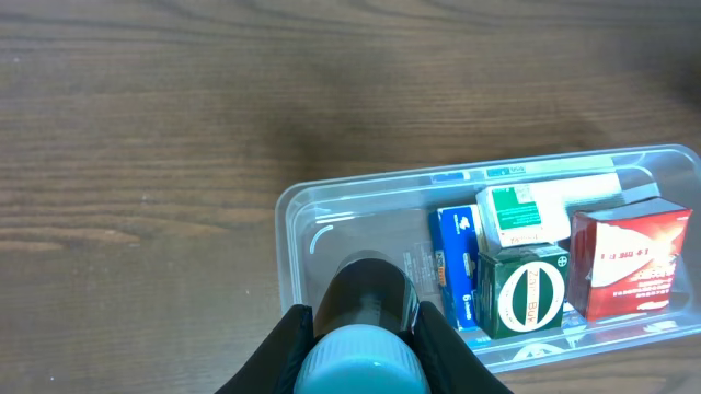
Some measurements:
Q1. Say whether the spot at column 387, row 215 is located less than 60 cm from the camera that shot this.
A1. Yes

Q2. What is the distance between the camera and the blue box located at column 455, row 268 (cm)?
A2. 29.4 cm

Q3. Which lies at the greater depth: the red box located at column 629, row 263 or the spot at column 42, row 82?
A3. The spot at column 42, row 82

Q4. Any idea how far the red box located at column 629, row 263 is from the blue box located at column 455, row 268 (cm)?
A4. 12.4 cm

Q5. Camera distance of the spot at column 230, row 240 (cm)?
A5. 31.1 cm

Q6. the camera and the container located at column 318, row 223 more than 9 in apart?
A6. Yes

